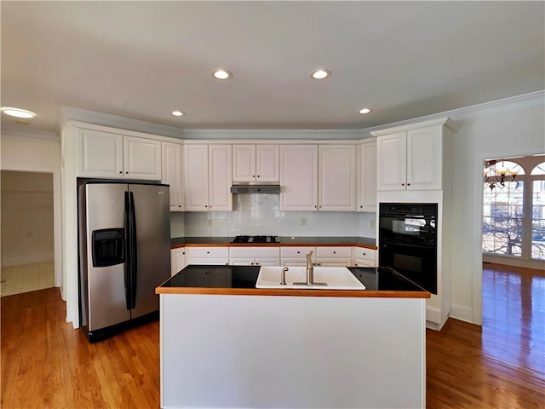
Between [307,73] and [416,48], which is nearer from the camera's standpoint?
[416,48]

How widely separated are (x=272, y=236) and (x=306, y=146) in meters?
1.54

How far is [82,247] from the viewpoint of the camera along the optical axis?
104 inches

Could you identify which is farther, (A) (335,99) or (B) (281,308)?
(A) (335,99)

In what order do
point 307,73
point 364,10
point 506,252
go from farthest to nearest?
1. point 506,252
2. point 307,73
3. point 364,10

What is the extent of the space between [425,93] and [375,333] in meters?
2.42

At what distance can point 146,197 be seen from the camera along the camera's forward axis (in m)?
2.93

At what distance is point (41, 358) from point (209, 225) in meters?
2.35

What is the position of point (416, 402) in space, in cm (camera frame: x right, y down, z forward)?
(96, 131, 159)

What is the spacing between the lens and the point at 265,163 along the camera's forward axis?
12.2ft

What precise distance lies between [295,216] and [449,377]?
8.54ft

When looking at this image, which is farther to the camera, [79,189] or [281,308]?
[79,189]

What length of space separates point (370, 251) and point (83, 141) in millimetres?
3849

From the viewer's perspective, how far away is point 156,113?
3.09 m

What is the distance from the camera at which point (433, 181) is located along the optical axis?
9.02 feet

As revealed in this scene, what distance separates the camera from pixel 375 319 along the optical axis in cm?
158

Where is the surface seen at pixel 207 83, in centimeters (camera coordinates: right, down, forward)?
(-62, -115, 228)

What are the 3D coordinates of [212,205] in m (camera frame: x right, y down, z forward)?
(-0.93, 0.02, 3.73)

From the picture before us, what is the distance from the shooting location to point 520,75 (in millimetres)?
2166

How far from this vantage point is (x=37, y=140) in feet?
12.1

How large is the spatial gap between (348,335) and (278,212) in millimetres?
2556

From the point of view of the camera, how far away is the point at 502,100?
2.69 metres

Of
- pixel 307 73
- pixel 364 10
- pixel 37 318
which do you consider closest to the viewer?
pixel 364 10
